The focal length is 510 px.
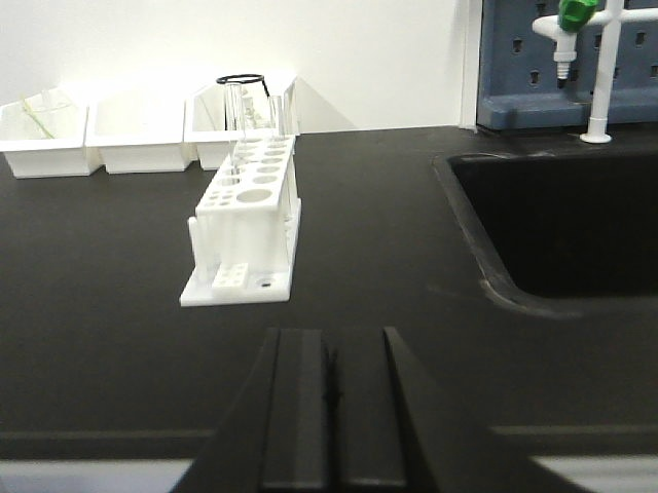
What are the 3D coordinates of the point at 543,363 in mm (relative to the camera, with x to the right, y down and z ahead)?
(154, 95, 368)

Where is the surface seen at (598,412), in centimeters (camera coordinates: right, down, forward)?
(17.1, 11.6, 32.6)

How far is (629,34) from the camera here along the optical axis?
886 millimetres

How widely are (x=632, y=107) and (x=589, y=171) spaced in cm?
17.1

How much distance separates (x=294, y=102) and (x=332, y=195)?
0.32 meters

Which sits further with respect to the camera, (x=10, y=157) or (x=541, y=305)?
(x=10, y=157)

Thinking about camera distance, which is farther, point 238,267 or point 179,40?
point 179,40

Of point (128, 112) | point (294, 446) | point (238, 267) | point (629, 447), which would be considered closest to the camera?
point (294, 446)

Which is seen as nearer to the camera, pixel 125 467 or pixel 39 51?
pixel 125 467

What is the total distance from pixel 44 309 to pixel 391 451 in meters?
0.48

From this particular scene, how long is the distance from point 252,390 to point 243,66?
948mm

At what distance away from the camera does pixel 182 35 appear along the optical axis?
0.95 meters

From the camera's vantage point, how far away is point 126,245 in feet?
1.93

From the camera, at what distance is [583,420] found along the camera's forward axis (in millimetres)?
321

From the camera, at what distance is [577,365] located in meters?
0.36

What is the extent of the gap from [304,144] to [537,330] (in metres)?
0.62

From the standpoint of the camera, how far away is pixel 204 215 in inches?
16.90

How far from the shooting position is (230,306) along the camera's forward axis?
460mm

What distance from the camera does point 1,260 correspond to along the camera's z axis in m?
0.57

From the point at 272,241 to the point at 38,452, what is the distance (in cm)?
24.1

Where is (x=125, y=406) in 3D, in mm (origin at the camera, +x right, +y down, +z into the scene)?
(-142, 123, 357)

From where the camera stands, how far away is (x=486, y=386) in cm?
35.2

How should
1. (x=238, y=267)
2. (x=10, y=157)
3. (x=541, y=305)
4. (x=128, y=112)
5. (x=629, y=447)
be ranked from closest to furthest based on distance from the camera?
(x=629, y=447), (x=541, y=305), (x=238, y=267), (x=10, y=157), (x=128, y=112)
